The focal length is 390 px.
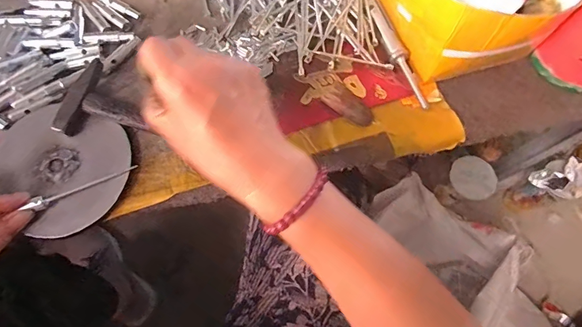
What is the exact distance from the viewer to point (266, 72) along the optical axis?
39.1 centimetres

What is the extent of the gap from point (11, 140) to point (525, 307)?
2.981 ft

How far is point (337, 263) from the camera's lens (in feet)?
0.944

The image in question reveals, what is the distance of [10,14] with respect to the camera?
15.49 inches

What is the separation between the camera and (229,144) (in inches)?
10.40

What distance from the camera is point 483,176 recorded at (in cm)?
78.3

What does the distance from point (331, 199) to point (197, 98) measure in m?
0.117

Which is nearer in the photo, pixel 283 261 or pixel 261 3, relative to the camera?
pixel 261 3

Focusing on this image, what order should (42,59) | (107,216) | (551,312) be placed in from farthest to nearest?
(551,312), (42,59), (107,216)

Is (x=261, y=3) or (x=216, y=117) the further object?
(x=261, y=3)

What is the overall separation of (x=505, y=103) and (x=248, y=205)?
279 millimetres

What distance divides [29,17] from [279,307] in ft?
1.389

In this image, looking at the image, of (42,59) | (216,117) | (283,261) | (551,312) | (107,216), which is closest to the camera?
(216,117)

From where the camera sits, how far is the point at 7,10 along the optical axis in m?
0.397

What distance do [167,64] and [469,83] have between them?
296 mm

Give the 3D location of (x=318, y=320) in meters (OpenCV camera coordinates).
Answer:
(0.032, 0.182, 0.455)

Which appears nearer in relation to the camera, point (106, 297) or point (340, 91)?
point (340, 91)

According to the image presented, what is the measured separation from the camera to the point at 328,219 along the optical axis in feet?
0.915

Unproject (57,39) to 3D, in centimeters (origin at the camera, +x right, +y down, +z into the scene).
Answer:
(-23.8, -12.7, 38.8)

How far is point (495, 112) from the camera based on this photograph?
388 millimetres

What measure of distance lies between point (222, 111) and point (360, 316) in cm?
18.3

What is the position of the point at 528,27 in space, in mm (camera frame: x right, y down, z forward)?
(189, -109, 320)

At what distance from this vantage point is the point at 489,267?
0.771 metres
